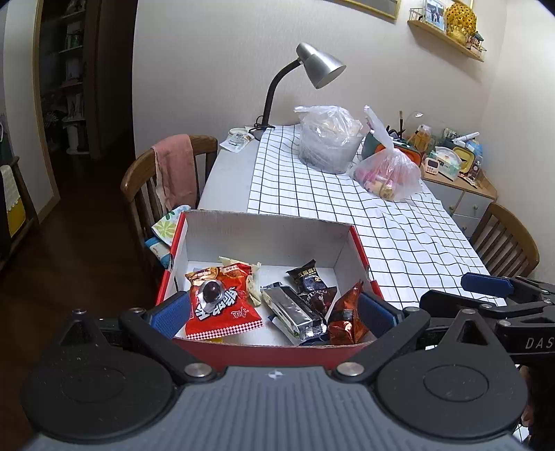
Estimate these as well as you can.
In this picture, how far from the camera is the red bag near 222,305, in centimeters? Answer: 31.0 centimeters
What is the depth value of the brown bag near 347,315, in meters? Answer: 0.312 meters
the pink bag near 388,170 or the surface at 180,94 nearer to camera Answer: the pink bag near 388,170
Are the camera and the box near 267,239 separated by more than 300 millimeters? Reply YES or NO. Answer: YES
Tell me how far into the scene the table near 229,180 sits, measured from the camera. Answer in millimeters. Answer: 675 millimeters
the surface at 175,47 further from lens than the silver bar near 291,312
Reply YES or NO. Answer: YES
